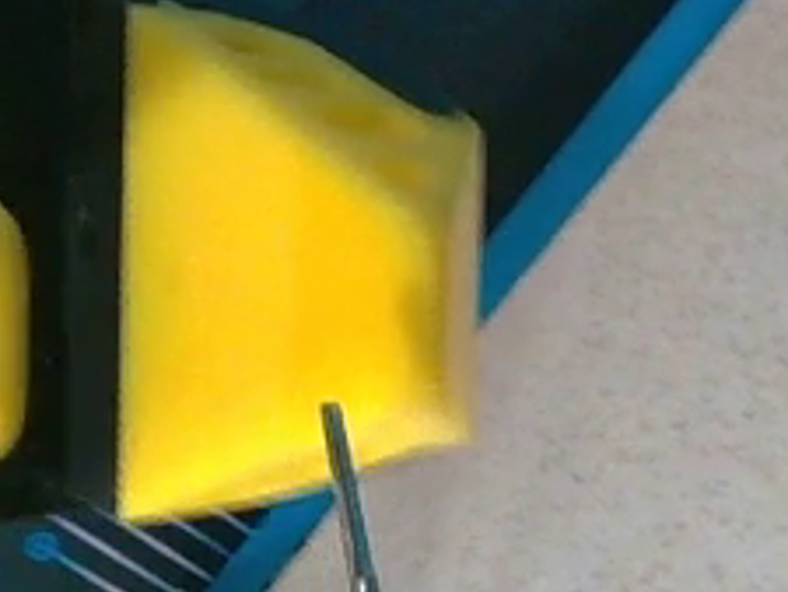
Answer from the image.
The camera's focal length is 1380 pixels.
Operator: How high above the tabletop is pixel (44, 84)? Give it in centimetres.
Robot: About 31.9 cm
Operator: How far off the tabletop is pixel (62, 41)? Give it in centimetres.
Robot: About 32.0 cm
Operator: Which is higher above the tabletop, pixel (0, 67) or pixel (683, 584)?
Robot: Pixel (0, 67)
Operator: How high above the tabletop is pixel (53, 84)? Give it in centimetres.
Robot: About 31.8 cm
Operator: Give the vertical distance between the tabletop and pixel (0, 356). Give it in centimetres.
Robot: About 32.1 cm
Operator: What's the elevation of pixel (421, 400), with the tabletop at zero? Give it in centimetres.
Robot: About 28.9 cm
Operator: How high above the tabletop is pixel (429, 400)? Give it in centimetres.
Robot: About 28.8 cm
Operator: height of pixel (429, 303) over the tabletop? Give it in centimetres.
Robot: About 29.3 cm
